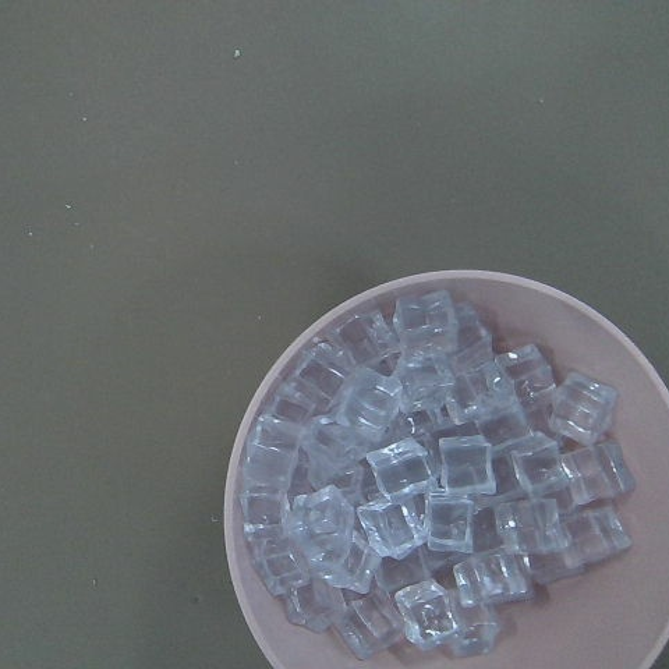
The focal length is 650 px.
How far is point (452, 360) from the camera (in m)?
0.295
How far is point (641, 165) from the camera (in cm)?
37.3
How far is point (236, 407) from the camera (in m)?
0.356
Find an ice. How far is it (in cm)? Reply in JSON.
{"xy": [583, 400], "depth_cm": 30.0}
